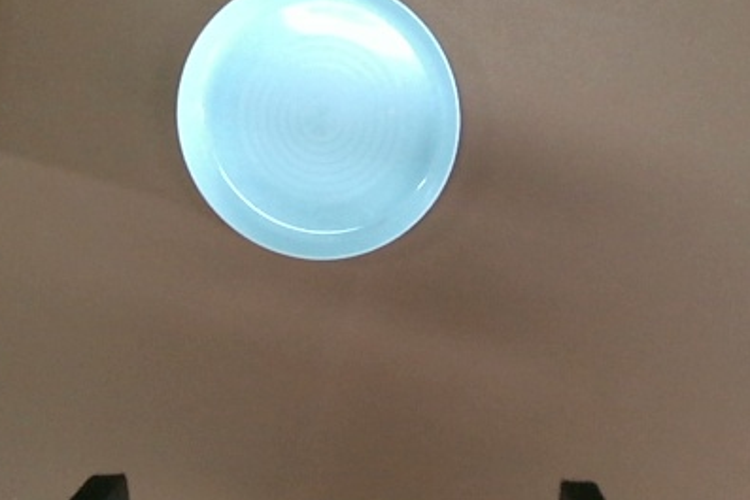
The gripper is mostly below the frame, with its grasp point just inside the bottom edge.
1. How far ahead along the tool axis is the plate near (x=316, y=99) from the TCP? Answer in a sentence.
To be level with the plate, the gripper must still advance 34.0cm.
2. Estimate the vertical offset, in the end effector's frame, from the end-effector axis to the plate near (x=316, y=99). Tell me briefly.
It's 11.1cm up.
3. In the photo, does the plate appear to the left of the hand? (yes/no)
yes
